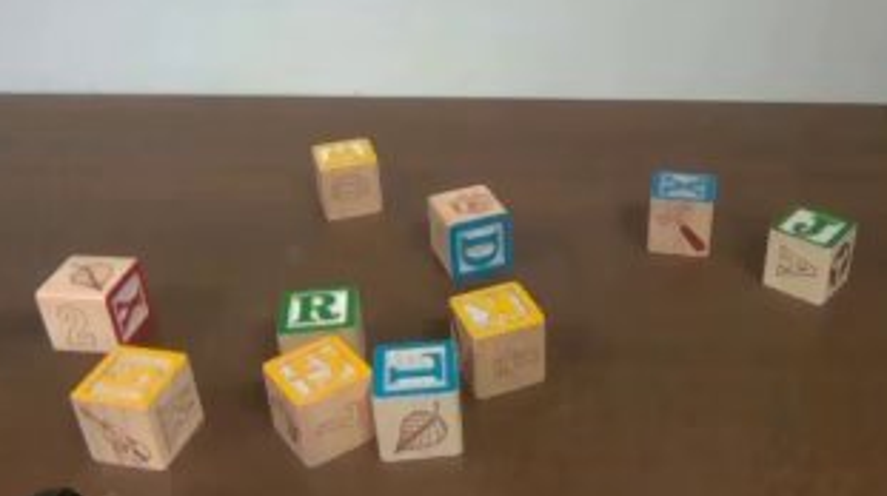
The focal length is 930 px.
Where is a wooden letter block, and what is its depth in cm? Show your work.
Pixel: (315, 377)
Edges: (301, 349), (345, 452)
Size in pixels = √((345 − 301)² + (452 − 349)²) = 112 px
Actual size ≈ 4.1 cm
Depth = focal length × actual size / size in pixels = 930 × 4.1 / 112 = 34.0 cm
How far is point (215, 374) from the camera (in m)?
0.385
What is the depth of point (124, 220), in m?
0.496
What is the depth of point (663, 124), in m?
0.608
